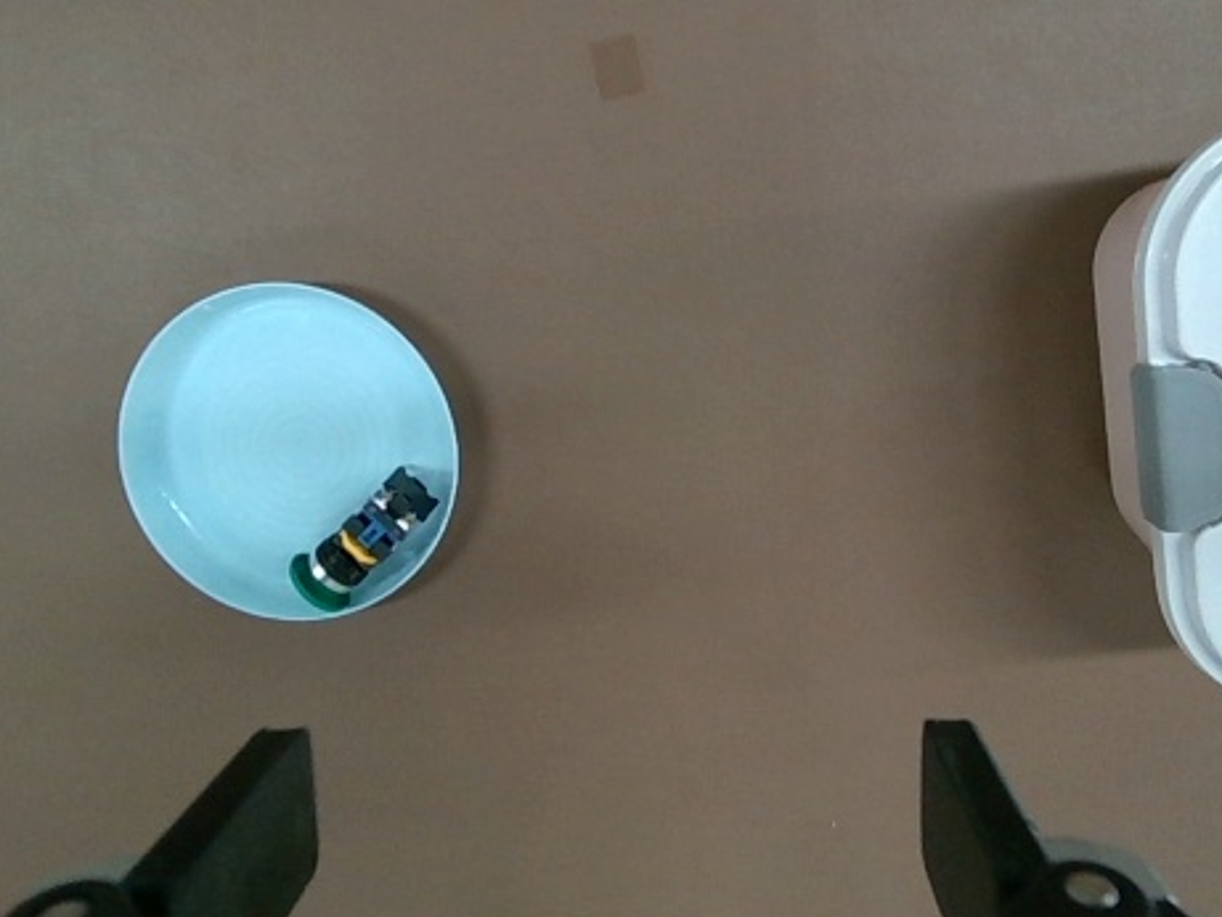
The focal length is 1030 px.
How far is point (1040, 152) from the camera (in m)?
0.521
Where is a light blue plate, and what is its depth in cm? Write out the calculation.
Location: (277, 396)
Opposite edges: (120, 451), (457, 451)
Apparent span = 457 - 120 = 337 px
True span ≈ 18.5 cm
Depth = focal length * true span / apparent span = 1030 * 18.5 / 337 = 56.5 cm
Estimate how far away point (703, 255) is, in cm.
53.8
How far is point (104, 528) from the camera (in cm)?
57.7
